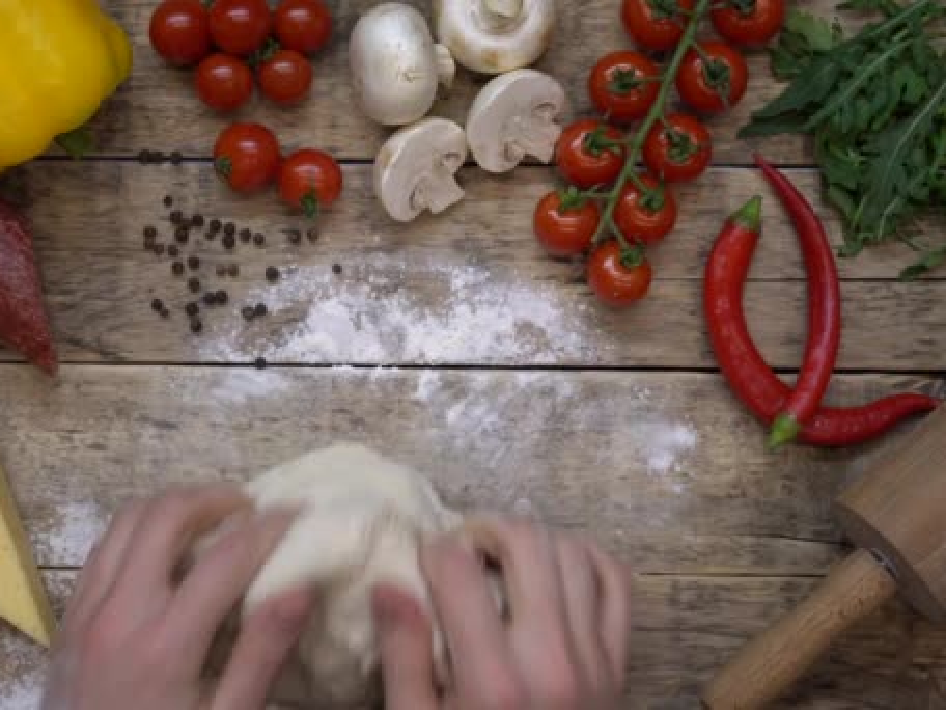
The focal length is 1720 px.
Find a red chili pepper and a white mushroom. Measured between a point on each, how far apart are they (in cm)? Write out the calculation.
Red chili pepper: pixel (818, 312), depth ≈ 71.5 cm
White mushroom: pixel (420, 169), depth ≈ 71.1 cm
Difference in the image plane ≈ 17.5 cm
Depth difference = 71.5 - 71.1 = 0.4 cm
Distance = sqrt(difference in the image plane^2 + depth difference^2) = sqrt(17.5^2 + 0.4^2) = 17.5 cm
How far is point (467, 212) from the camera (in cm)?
73.2
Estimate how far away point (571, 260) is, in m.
0.73
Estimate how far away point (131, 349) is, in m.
0.73
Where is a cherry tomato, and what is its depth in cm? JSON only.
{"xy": [623, 86], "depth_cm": 69.9}
